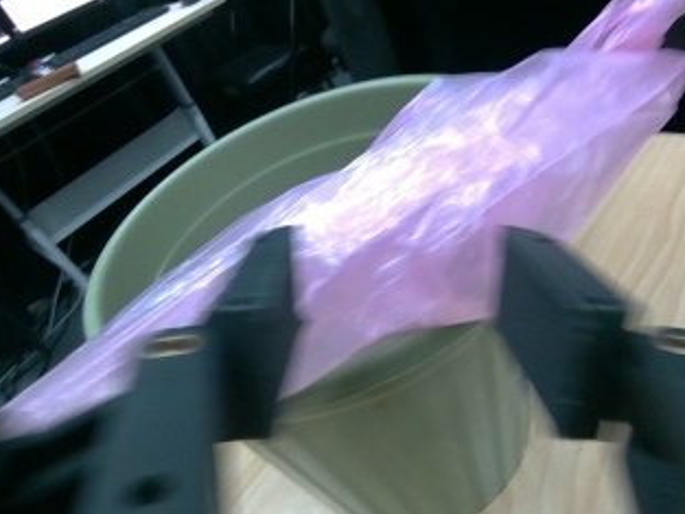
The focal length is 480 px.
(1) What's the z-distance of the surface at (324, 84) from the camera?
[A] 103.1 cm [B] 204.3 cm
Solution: B
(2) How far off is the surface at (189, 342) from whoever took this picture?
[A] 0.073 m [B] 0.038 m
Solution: A
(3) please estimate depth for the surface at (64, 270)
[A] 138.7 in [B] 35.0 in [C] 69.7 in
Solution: C
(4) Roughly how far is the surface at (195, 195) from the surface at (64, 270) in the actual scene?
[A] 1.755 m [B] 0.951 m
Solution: A
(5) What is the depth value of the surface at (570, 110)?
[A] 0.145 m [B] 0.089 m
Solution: A
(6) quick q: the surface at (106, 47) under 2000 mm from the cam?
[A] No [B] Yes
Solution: B
